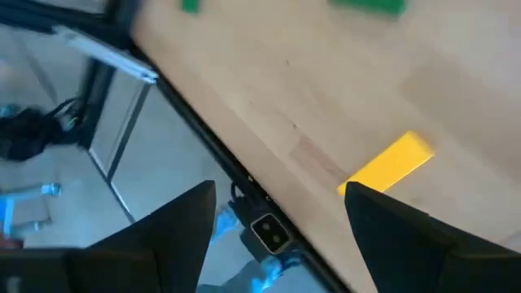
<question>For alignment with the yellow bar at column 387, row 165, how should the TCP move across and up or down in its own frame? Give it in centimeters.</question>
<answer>Right 10.9 centimeters / down 5.0 centimeters</answer>
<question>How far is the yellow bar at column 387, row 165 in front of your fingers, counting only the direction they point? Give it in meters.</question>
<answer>0.128 meters</answer>
